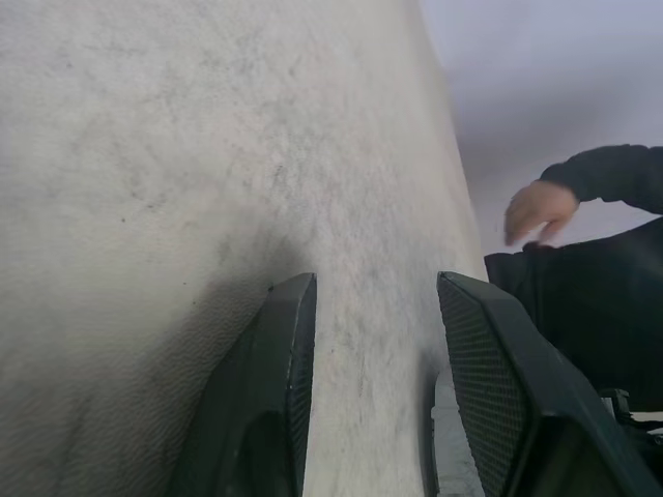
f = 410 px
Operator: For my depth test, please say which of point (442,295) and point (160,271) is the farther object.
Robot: Point (442,295)
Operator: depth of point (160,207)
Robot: About 7.4 cm
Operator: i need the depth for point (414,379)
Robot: About 16.9 cm
